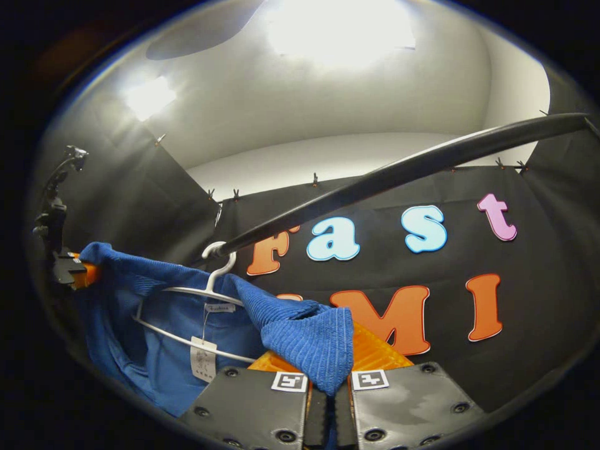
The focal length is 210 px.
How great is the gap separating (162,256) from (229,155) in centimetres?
190.8

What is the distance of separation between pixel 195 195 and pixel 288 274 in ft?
2.830

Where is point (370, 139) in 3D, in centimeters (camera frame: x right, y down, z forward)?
(75.3, -109.4, 195.4)

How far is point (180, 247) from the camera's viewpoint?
103.4 centimetres

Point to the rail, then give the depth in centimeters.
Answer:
[399,172], 12.9 centimeters

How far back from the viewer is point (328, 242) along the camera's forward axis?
0.897 metres

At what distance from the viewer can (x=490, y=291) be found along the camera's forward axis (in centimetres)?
45.0

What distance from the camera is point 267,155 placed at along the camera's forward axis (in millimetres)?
2098

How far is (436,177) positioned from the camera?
0.899 m

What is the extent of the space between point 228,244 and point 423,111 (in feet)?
8.005

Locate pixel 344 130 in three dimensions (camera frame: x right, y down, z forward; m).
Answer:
(0.464, -1.218, 2.006)

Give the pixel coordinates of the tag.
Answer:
(203, 359)

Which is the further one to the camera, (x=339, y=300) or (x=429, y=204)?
(x=429, y=204)

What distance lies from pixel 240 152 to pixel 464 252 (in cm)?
252.0

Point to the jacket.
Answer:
(305, 334)

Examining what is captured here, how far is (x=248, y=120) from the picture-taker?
1.849 meters

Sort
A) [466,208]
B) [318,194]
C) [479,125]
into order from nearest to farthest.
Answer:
[466,208]
[318,194]
[479,125]

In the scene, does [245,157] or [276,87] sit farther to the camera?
[245,157]

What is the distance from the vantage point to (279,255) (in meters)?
0.956

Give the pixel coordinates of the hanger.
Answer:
(187, 294)

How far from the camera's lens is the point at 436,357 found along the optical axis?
0.413 metres
